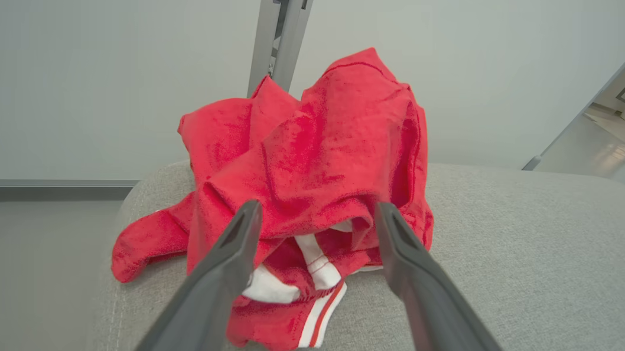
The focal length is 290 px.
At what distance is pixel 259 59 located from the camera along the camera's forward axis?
512 millimetres

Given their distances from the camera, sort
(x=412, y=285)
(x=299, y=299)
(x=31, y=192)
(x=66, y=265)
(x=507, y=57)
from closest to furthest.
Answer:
(x=412, y=285)
(x=299, y=299)
(x=66, y=265)
(x=31, y=192)
(x=507, y=57)

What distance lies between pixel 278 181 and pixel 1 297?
585 millimetres

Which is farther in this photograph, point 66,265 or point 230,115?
point 66,265

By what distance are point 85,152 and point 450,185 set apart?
624mm

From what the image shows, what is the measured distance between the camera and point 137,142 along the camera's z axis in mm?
541

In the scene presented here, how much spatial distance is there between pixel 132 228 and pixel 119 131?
40.2 cm

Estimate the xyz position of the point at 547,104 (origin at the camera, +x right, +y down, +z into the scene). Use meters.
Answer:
(0.667, -0.203, 0.818)

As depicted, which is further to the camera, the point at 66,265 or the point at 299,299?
the point at 66,265

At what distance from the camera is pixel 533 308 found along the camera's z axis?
0.826 ft

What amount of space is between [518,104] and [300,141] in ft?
2.818

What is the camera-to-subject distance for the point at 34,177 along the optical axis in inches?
20.55

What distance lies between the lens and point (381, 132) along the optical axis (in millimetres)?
148

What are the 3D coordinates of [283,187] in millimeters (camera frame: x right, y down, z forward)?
(-14, 6, 145)

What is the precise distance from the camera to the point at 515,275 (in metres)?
0.278

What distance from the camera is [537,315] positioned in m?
0.247

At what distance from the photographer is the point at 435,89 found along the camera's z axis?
2.176ft

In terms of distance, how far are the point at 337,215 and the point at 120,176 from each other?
60.4cm

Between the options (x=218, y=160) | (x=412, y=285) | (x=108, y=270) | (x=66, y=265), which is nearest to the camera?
(x=412, y=285)

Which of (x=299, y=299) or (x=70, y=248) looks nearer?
(x=299, y=299)

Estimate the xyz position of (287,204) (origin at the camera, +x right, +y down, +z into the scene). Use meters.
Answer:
(-0.012, 0.014, 0.137)

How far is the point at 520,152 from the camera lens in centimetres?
93.9

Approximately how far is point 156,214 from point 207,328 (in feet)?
0.593
